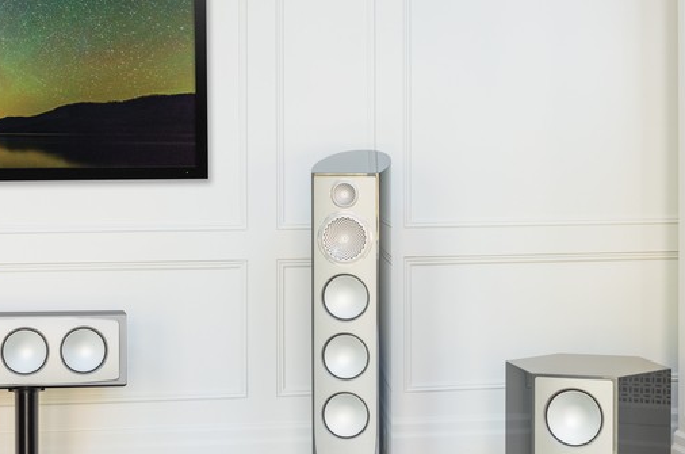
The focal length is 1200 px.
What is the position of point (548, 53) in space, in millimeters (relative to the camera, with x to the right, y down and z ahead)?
(761, -640, 4482)

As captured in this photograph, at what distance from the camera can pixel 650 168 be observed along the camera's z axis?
4.58 meters

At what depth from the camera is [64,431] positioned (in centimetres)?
417

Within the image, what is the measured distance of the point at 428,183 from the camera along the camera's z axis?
4.42 m

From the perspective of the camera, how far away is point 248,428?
4303 millimetres

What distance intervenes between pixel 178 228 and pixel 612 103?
1.68 meters

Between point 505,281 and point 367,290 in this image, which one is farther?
point 505,281

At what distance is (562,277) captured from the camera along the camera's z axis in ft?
14.9

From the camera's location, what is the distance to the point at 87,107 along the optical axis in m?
4.11

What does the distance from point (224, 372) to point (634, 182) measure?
5.55 feet

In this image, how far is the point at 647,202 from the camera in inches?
180

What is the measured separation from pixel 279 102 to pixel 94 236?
809mm

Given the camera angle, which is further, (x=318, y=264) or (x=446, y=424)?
(x=446, y=424)

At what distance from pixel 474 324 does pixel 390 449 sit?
68cm

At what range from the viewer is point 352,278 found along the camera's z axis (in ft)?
12.1

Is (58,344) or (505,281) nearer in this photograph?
(58,344)

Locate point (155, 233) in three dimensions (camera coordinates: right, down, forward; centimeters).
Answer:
(-66, 2, 421)

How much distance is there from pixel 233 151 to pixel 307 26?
0.52 metres

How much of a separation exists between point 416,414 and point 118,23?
5.78 ft

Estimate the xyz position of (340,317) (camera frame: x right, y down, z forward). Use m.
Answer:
(-0.01, 0.28, 3.70)

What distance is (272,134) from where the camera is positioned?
4291 millimetres
